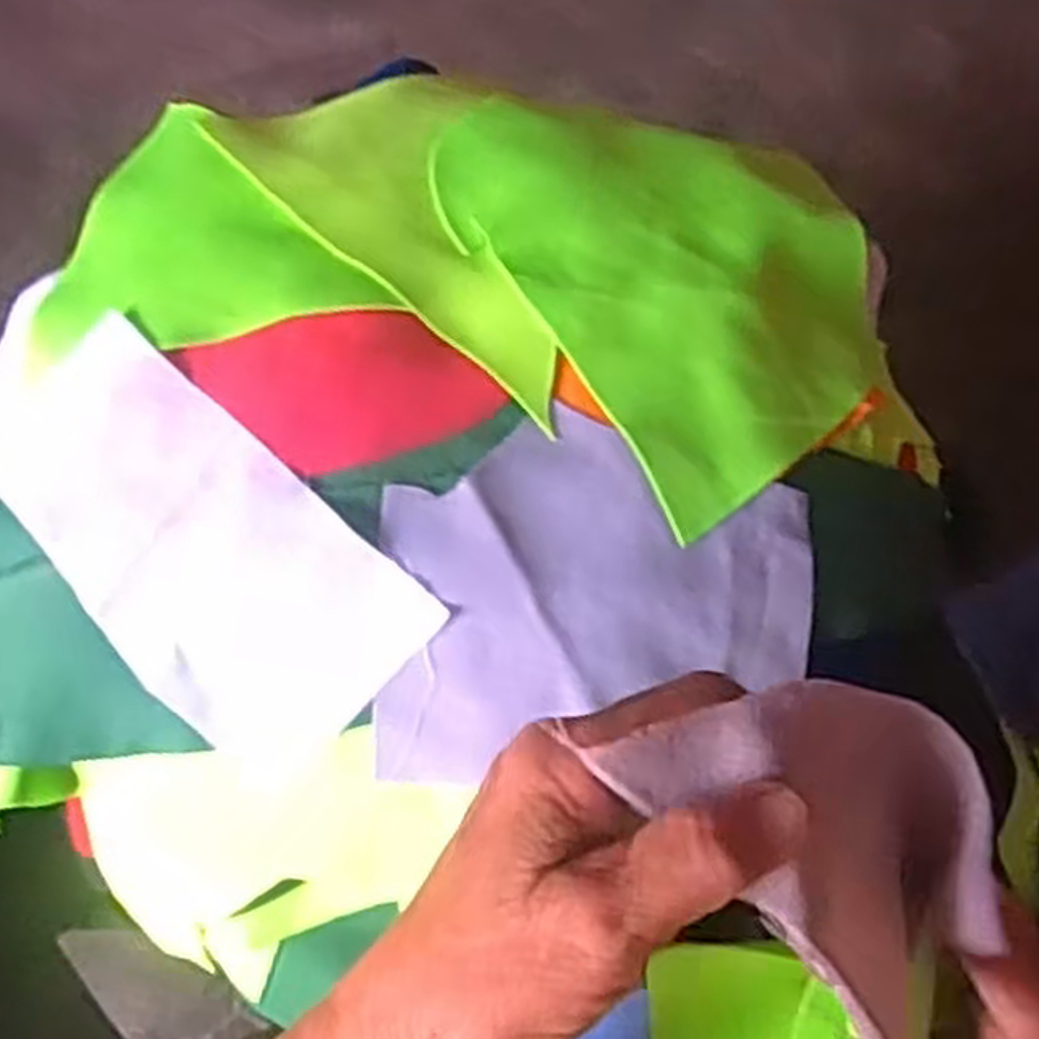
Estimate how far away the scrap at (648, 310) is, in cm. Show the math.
Edges: (478, 106), (770, 483)
Physical size ≈ 17.7 cm
Apparent size = √((770 − 478)² + (483 − 106)²) = 477 px
Focal length ≈ 1180 px
Depth = focal length × physical size / apparent size = 1180 × 17.7 / 477 = 43.8 cm
